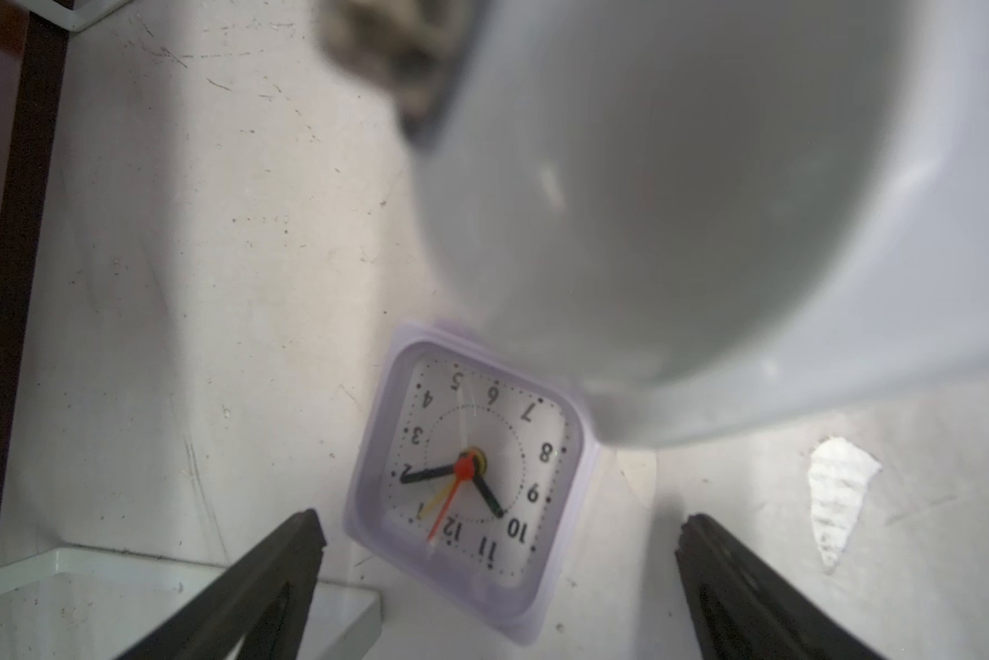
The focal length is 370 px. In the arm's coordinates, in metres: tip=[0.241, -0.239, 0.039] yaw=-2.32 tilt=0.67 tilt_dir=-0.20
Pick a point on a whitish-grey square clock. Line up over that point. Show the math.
Whitish-grey square clock: pixel (466, 486)
Spot straight below the gripper: (507, 533)
Gap right in the picture ≈ -0.012 m
Gap up in the picture ≈ 0.010 m
Picture right, in the arm's axes = (cos(yaw), sin(yaw)) = (cos(-2.32), sin(-2.32)) = (-0.681, -0.732)
Picture up, in the arm's axes = (-sin(yaw), cos(yaw)) = (0.732, -0.681)
Move = gap right · picture right + gap up · picture up = -0.012 · (-0.681, -0.732) + 0.010 · (0.732, -0.681) = (0.015, 0.002) m
Target = tip + move = (0.241, -0.239) + (0.015, 0.002) = (0.256, -0.237) m
Distance to move = √(0.015² + 0.002²) = 0.015 m
Lined up already (within 0.02 m)? 0.015 < 0.02, so yes
